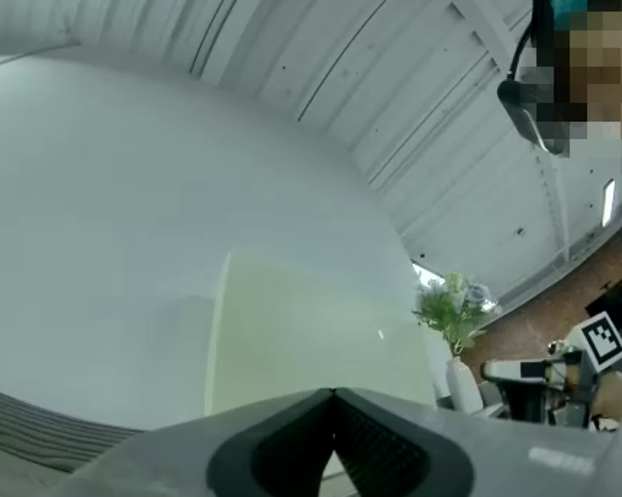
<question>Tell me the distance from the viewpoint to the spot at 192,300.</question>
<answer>about 27.1 cm</answer>
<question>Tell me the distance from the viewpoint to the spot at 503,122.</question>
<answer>about 135.8 cm</answer>
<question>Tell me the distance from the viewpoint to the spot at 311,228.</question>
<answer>about 55.7 cm</answer>
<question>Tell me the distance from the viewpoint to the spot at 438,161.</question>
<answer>about 164.4 cm</answer>
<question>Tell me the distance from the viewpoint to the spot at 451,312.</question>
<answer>about 37.5 cm</answer>
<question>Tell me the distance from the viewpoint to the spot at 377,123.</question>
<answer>about 142.1 cm</answer>
